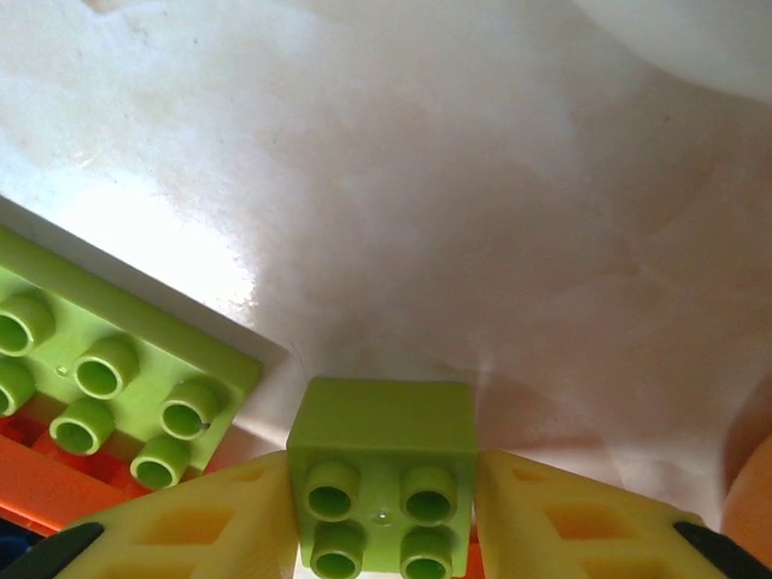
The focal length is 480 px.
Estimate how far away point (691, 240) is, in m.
0.078
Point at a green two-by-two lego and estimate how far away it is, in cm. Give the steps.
Location: (380, 422)
Edge pixels: (290, 478), (474, 478)
Span in the image = 474 - 290 = 184 px
Physical span ~ 3.2 cm
Depth = focal length * physical span / span in the image = 480 * 3.2 / 184 = 8.3 cm
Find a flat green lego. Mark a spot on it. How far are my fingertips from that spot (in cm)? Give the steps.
Where the fingertips would meet: at (389, 473), depth ~ 9.3 cm
Flat green lego: at (110, 363), depth ~ 8.1 cm
Ahead = object depth - fingertip depth = 8.1 - 9.3 = -1.2 cm
Right of the fingertips ~ -4.8 cm
Down from the fingertips ~ -2.3 cm
Straight-line distance = sqrt(ahead**2 + right**2 + down**2) = sqrt((-1.2)**2 + (-4.8)**2 + (-2.3)**2) = 5.5 cm
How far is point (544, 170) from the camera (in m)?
0.075
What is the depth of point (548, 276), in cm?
8.3
